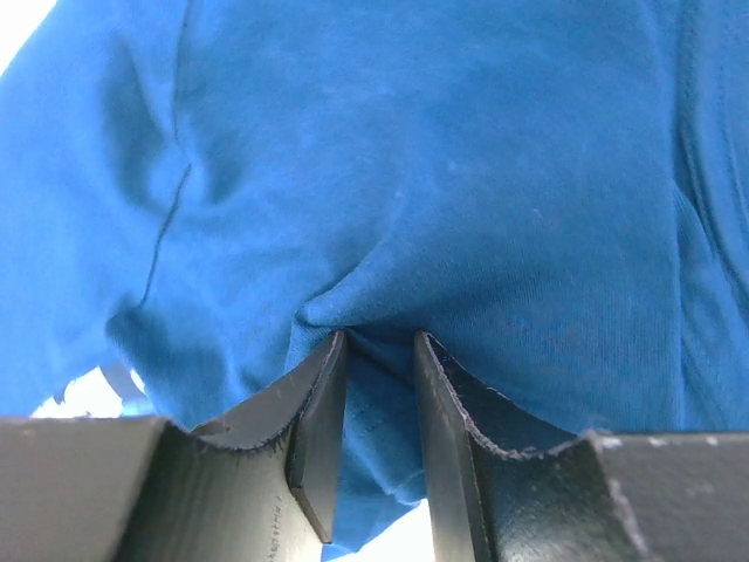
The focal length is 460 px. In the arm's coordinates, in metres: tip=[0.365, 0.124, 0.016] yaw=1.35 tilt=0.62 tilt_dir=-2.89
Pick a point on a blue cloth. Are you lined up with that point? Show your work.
Blue cloth: at (240, 180)
Going straight down, the gripper lands at: (379, 343)
Gap right in the picture ~ -0.051 m
Gap up in the picture ~ 0.049 m
Picture right, in the arm's axes = (cos(yaw), sin(yaw)) = (cos(1.35), sin(1.35)) = (0.219, 0.976)
Picture up, in the arm's axes = (-sin(yaw), cos(yaw)) = (-0.976, 0.219)
Move = gap right * picture right + gap up * picture up = -0.051 * (0.219, 0.976) + 0.049 * (-0.976, 0.219) = (-0.059, -0.039) m
Goal = tip + move = (0.365, 0.124) + (-0.059, -0.039) = (0.306, 0.085) m
Distance to move = sqrt((-0.059)**2 + (-0.039)**2) = 0.071 m
Lined up (within 0.02 m)? 0.071 >= 0.02, so no
